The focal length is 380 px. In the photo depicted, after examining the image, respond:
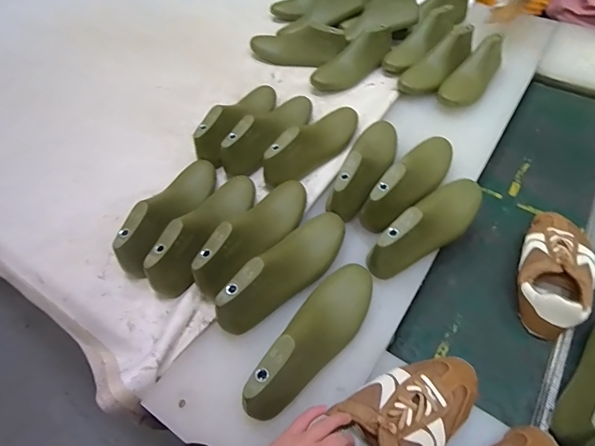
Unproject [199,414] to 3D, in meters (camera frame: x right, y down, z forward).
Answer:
(-0.132, 0.257, 0.507)

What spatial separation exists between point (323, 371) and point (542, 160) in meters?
0.66

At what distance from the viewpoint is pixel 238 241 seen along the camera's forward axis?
0.58m

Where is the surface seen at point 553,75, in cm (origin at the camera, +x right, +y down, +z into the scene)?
(65.3, -37.5, 96.3)

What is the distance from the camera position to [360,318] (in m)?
0.55

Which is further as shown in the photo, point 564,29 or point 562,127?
point 564,29

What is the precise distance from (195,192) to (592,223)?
2.447 feet

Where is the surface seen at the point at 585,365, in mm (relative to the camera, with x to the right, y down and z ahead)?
(395, 196, 518)

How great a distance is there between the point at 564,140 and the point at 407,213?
20.85 inches

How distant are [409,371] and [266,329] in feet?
0.68

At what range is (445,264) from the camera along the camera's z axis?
660 mm

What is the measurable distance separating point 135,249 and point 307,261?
0.27 m

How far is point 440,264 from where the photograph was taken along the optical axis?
66.0cm

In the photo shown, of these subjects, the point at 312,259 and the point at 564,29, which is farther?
the point at 564,29

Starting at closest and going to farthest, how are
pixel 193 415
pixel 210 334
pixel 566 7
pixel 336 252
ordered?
pixel 193 415
pixel 210 334
pixel 336 252
pixel 566 7

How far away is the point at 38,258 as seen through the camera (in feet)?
2.11

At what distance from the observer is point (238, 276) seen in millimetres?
527

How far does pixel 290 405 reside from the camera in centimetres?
49.7

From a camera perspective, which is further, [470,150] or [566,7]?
[566,7]

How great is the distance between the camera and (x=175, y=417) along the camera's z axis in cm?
50.4

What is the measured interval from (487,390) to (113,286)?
0.60m

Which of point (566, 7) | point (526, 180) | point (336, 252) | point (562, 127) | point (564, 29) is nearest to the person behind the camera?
point (336, 252)

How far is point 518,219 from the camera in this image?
2.354ft
